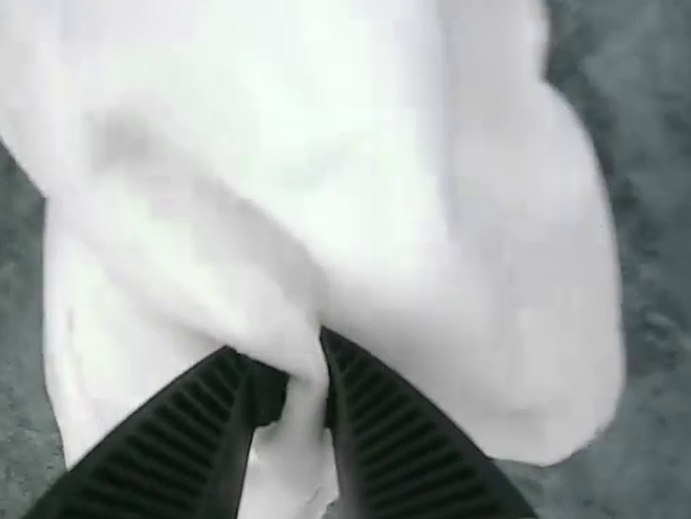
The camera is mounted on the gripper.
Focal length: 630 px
Which of these is closer to the viewer: the point at (434, 501) or the point at (520, 152)?
A: the point at (520, 152)
B: the point at (434, 501)

B

Which of these is closer to the viewer: the point at (449, 109) or the point at (535, 445)?
A: the point at (449, 109)
B: the point at (535, 445)

A

Which of these is closer to the viewer: the point at (394, 142) or the point at (483, 490)?
A: the point at (394, 142)
B: the point at (483, 490)

B

what is distance of the point at (506, 14) to the camera
A: 17.8 cm
B: 11.2 cm
C: 4.4 cm
D: 7.0 cm

B

For the log: distance between the point at (483, 490) and the point at (434, 501) (centimetres)?

0.7 cm

Calculate the distance from the point at (520, 152) to the point at (449, 109). Report lengths in centimetres.

1.7 cm

